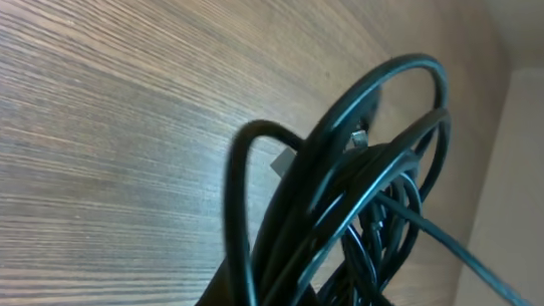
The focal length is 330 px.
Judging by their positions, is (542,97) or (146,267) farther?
(542,97)

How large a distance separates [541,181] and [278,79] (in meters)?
0.745

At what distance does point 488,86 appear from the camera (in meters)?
0.692

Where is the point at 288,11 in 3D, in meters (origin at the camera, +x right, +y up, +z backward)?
(0.014, 0.123, -0.280)

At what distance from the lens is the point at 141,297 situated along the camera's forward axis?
9.16 inches

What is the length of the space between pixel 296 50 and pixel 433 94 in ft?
1.031

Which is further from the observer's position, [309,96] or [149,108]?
[309,96]

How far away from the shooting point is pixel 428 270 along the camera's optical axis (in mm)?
625

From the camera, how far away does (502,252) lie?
0.747m

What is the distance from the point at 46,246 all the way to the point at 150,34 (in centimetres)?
14.2

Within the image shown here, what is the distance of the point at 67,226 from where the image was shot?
0.192m

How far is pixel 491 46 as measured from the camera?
2.175ft

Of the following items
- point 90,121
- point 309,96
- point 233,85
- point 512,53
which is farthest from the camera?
point 512,53

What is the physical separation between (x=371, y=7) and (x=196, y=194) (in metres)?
0.282

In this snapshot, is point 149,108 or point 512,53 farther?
point 512,53

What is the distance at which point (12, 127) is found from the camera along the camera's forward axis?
165 mm

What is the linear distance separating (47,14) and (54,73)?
31 mm

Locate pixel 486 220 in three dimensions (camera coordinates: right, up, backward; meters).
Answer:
(0.505, -0.158, -0.778)

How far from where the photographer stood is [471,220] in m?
0.770

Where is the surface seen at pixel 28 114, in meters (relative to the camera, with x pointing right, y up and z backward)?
(-0.130, 0.020, -0.169)

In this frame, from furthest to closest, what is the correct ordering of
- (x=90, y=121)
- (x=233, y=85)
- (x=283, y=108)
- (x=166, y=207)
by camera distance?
(x=283, y=108) > (x=233, y=85) > (x=166, y=207) > (x=90, y=121)

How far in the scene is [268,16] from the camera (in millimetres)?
266

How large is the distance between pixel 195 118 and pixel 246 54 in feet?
0.223
